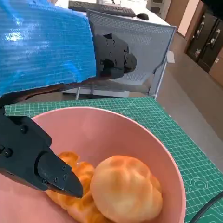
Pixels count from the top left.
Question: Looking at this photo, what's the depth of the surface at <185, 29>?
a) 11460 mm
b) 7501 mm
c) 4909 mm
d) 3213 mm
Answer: d

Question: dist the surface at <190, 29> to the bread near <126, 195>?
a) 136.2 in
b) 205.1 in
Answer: a

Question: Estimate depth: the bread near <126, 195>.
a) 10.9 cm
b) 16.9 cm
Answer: b

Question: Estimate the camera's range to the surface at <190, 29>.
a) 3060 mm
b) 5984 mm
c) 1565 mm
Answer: a

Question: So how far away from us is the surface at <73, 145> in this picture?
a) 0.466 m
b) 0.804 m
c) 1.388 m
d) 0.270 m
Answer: d

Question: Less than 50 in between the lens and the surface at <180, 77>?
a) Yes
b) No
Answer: b

